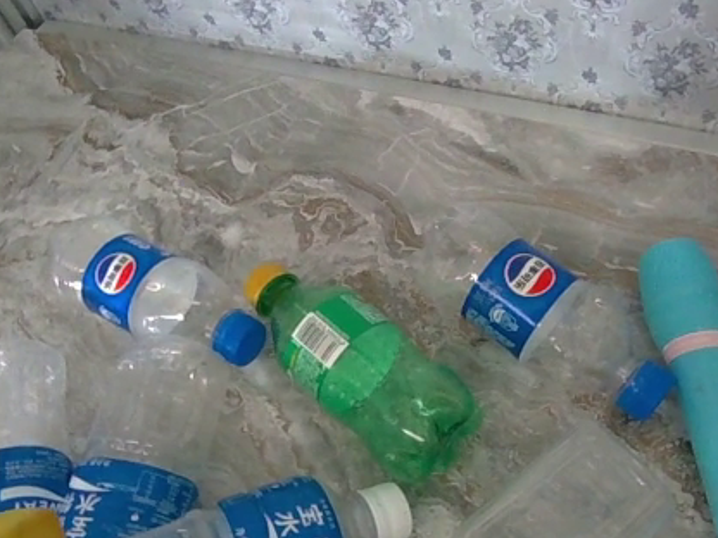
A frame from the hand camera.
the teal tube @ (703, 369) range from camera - 33.1 centimetres
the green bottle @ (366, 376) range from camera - 34.4 centimetres
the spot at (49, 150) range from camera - 58.7 centimetres
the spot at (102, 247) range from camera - 42.8 centimetres
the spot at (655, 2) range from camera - 42.9 centimetres
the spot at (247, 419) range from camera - 40.5 centimetres
